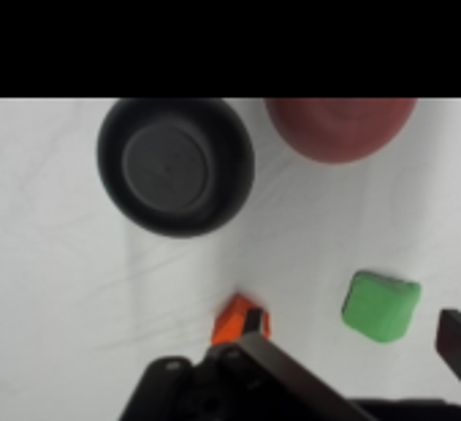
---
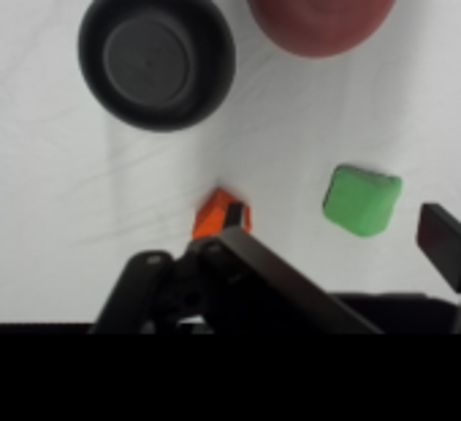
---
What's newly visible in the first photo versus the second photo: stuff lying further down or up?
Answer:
up
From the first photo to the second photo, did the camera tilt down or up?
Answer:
down
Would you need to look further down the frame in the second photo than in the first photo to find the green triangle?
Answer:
no
